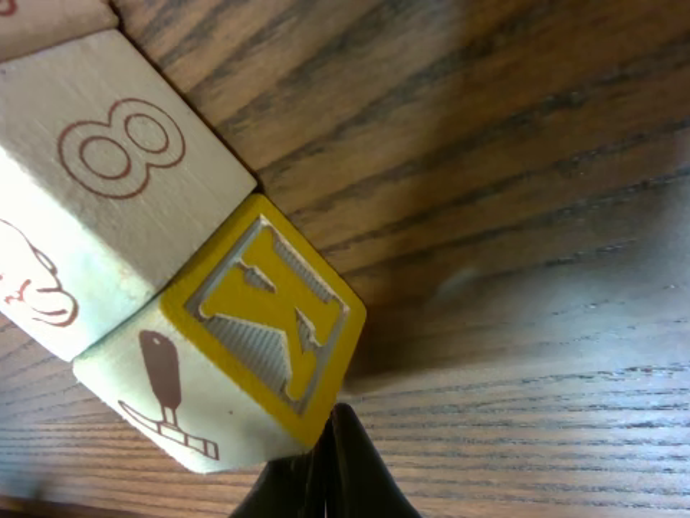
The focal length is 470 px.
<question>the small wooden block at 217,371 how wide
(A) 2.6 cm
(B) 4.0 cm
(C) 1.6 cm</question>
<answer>B</answer>
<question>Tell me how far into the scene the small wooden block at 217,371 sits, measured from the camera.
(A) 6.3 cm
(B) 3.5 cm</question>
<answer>A</answer>
